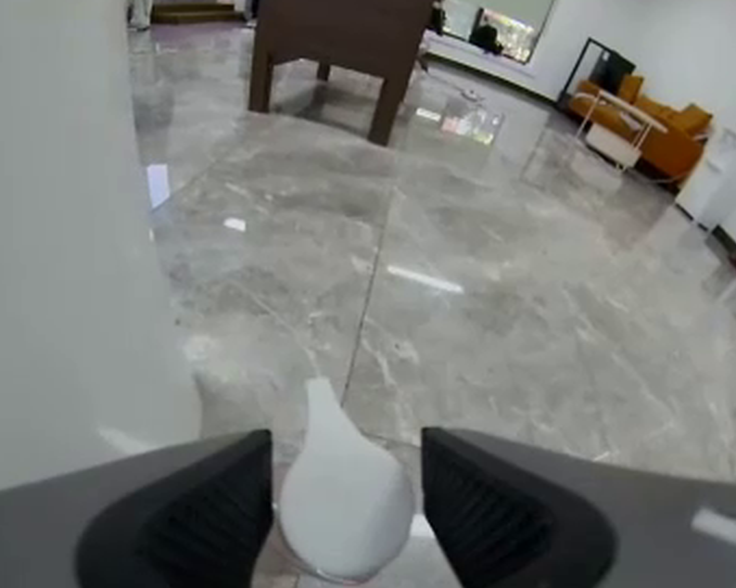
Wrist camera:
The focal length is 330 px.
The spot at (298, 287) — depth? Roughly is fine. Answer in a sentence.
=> From the lens, the spot at (298, 287) is about 468 millimetres away.
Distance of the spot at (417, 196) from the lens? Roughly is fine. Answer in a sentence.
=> Relative to the camera, the spot at (417, 196) sits at a depth of 761 millimetres.
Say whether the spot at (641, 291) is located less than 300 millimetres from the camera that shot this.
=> No
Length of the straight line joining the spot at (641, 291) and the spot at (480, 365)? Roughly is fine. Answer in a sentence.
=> From the spot at (641, 291) to the spot at (480, 365) it is 679 millimetres.
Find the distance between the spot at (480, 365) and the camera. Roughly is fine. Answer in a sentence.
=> Measured from the camera, the spot at (480, 365) is 456 millimetres away.
